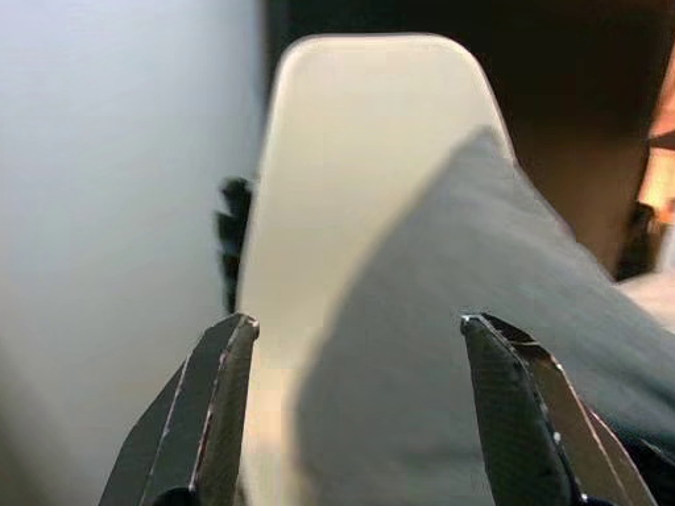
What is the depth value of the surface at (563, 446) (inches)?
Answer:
2.8 in
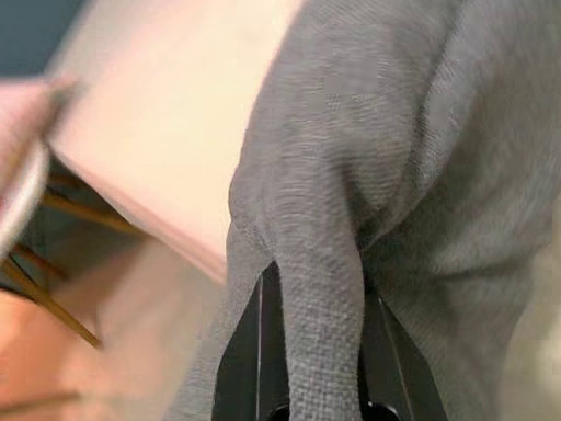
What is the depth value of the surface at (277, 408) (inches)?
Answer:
2.5 in
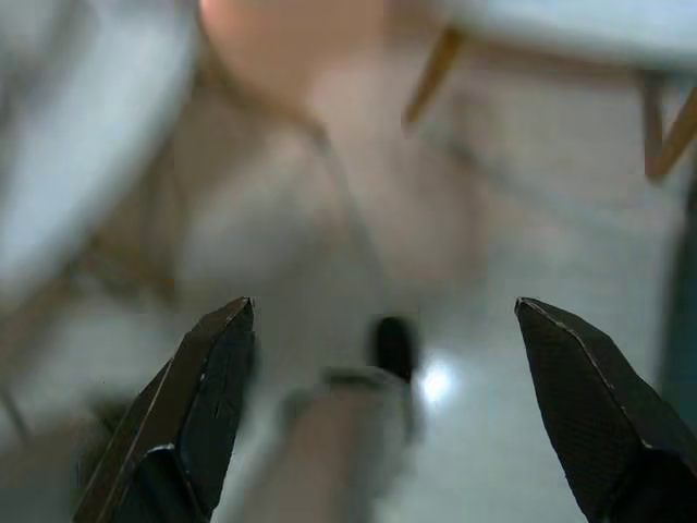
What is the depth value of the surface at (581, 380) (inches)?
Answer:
3.2 in
